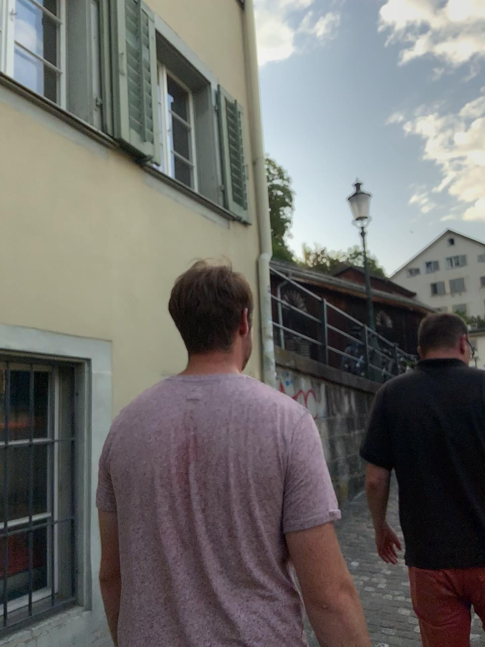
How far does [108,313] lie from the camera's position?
3289mm

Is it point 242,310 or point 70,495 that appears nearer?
point 242,310

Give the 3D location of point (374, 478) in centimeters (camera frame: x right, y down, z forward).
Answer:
(47, 56, 197)

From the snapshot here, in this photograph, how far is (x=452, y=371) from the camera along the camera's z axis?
1.90 meters

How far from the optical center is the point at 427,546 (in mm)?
1748

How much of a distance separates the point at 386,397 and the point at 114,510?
1.16 m

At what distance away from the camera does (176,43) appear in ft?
14.4

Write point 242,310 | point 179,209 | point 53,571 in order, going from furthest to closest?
point 179,209 → point 53,571 → point 242,310

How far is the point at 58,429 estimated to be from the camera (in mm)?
3104

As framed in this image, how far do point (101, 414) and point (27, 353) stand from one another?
0.52 m

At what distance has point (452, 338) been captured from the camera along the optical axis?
1962mm

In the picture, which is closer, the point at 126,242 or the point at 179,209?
the point at 126,242

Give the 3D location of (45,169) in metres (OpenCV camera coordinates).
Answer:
(-1.07, -0.83, 2.96)

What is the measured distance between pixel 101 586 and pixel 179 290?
642 mm

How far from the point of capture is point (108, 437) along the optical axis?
44.8 inches

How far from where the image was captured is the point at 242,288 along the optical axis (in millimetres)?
1246

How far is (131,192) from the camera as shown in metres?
3.63

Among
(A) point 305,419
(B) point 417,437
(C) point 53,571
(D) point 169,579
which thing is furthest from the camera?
(C) point 53,571

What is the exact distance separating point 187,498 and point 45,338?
2005 millimetres

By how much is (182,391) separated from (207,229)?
3596 mm

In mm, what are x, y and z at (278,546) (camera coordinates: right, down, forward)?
(64, 420, 1021)

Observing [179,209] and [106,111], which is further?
[179,209]

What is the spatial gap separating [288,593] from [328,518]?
0.17 metres
